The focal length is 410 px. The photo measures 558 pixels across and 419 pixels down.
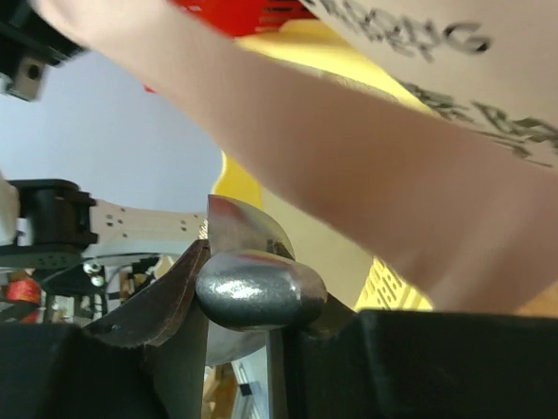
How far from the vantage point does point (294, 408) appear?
0.069m

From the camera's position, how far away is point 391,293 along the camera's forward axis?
1.058 ft

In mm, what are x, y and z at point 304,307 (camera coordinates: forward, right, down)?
(81, 5, 19)

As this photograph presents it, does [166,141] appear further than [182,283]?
Yes

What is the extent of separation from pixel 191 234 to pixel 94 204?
0.141 m

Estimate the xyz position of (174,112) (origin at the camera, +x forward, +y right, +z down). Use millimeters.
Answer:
(813, -217, -201)

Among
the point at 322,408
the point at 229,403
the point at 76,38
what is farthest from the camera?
the point at 229,403

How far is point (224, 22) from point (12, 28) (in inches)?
14.85

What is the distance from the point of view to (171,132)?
835mm

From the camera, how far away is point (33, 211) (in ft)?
1.419

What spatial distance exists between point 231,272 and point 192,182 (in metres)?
0.863

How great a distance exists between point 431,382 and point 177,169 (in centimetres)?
89.7

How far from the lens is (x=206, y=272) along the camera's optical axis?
0.089 meters

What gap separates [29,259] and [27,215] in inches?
2.02

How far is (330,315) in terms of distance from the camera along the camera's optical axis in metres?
0.080

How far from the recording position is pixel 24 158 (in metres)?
0.746

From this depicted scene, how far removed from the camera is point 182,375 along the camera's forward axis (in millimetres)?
83

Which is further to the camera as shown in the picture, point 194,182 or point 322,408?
point 194,182

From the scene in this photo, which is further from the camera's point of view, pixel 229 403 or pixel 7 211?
pixel 229 403

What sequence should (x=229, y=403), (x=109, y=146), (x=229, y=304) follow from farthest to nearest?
(x=229, y=403) → (x=109, y=146) → (x=229, y=304)

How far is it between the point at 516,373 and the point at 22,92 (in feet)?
0.560

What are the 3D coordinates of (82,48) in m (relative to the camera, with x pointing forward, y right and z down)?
(0.142, -0.073, -0.060)

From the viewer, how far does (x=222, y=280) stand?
8.4 cm
